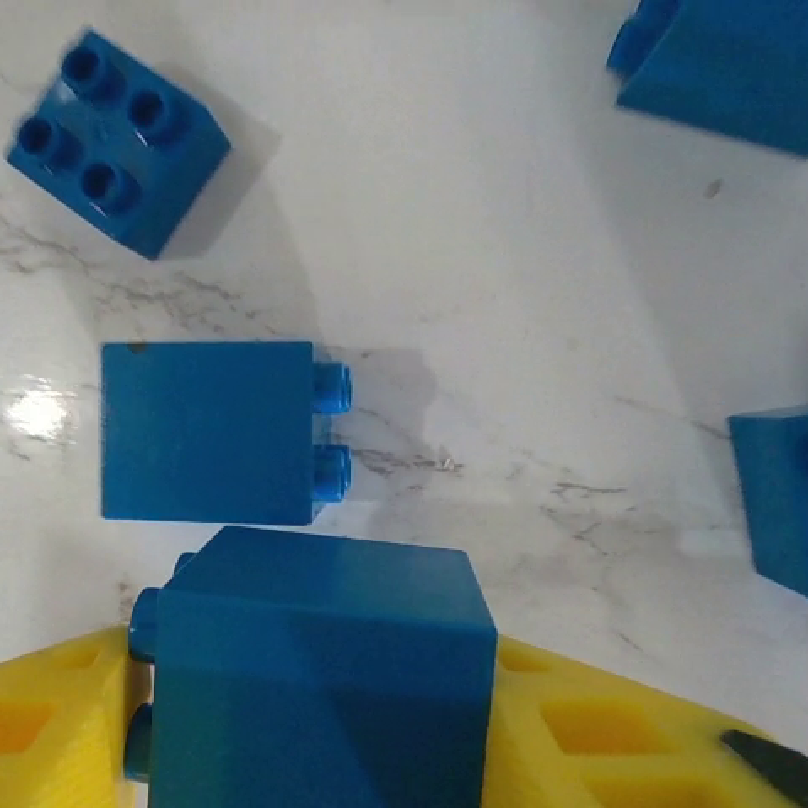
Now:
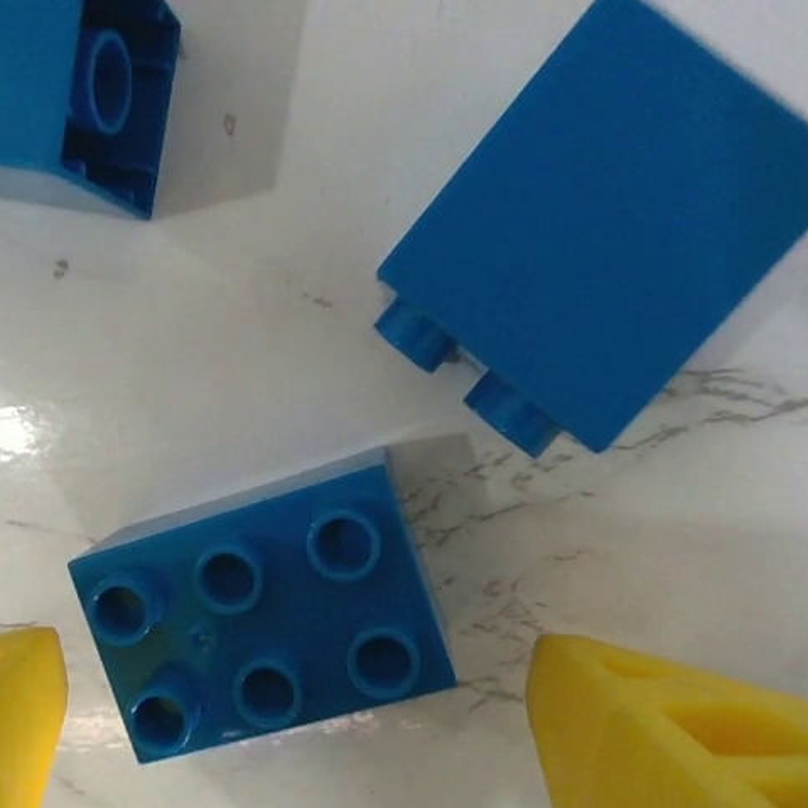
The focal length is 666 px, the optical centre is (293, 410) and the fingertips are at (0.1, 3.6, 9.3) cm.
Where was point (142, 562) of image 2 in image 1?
out of view
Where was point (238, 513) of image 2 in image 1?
out of view
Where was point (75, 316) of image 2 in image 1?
[719, 231]
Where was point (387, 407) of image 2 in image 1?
out of view
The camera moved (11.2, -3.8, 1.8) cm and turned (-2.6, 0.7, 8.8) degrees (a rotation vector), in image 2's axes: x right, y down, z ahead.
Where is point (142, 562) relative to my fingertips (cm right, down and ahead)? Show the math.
Match in image 1: out of view, so can't triangulate
Estimated depth ≈ 9.1 cm
Right of the camera = (x - centre x) * depth / focal length = (142 - 293) * 9.1 / 666 = -2.1 cm
Down from the camera = (y - centre y) * depth / focal length = (562 - 410) * 9.1 / 666 = 2.1 cm
From the fingertips = (right, down, depth) - fingertips = (-2.1, 2.1, 9.1) - (0.1, 3.6, 9.3) = (-2.2, -1.5, -0.2) cm
Would the fingertips close on that exact spot? maybe
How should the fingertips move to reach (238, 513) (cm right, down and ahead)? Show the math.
Match in image 1: out of view, so can't triangulate
Estimated depth ≈ 8.9 cm
Right of the camera = (x - centre x) * depth / focal length = (238 - 293) * 8.9 / 666 = -0.7 cm
Down from the camera = (y - centre y) * depth / focal length = (513 - 410) * 8.9 / 666 = 1.4 cm
From the fingertips = (right, down, depth) - fingertips = (-0.7, 1.4, 8.9) - (0.1, 3.6, 9.3) = (-0.8, -2.2, -0.4) cm
Would the fingertips close on that exact spot? no
